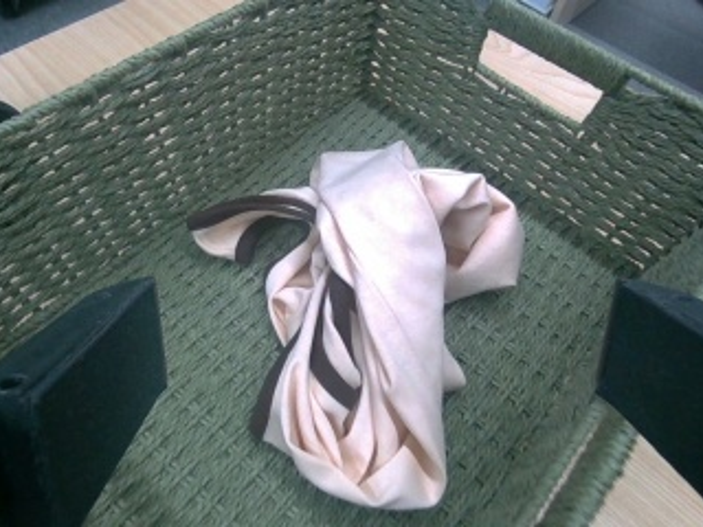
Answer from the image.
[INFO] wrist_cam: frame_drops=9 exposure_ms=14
- distance from camera to the green basket at <205, 121>?
- Around 27.6 centimetres.
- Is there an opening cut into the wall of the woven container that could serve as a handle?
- Yes, there is a handle opening near the top of the wall at the upper right.
- From this vantage point, how far off is the spot at pixel <594, 139>?
- 29.1 centimetres.
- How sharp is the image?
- It is a little soft and grainy, but the main things are still easy to make out.
- Work out how far the spot at pixel <38, 34> is from the camera's viewpoint.
- Close to 129.2 centimetres.
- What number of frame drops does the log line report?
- 9 frame drops
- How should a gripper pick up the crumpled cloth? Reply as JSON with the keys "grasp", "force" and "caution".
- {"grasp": "pinch a raised fold near the middle of the cloth", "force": "gentle but firm", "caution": "lift slowly and avoid catching the woven surface underneath"}
- nearer the camera? the spot at pixel <552, 374> or the spot at pixel <12, 506>
- The spot at pixel <12, 506> is closer to the camera.
